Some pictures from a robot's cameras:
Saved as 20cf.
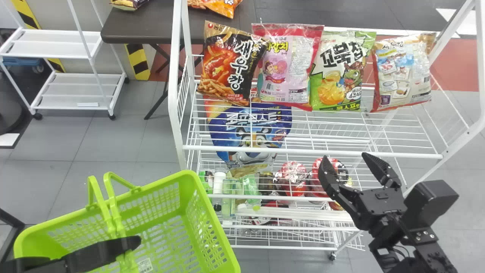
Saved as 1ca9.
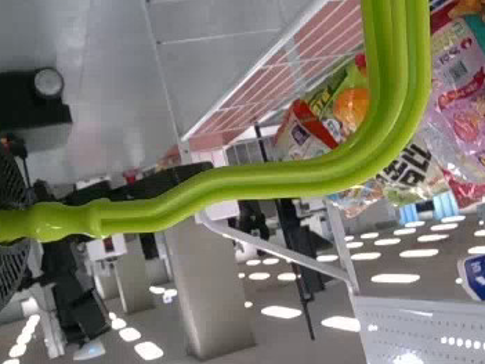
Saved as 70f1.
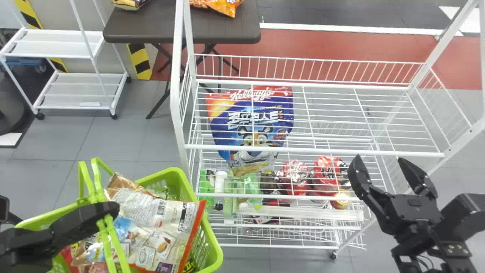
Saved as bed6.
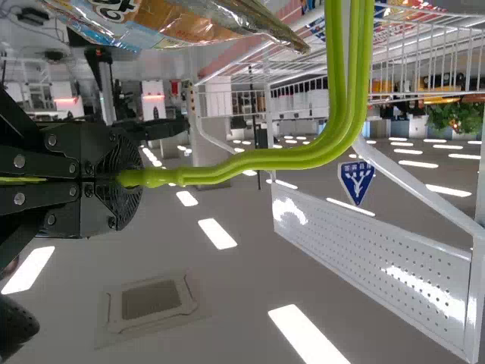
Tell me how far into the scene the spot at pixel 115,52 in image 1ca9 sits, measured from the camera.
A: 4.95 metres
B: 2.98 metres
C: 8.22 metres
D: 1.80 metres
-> B
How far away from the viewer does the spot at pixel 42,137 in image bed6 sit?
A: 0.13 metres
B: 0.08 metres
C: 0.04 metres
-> A
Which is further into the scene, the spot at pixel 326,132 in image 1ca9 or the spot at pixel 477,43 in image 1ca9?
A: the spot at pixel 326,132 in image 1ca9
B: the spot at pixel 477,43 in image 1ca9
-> A
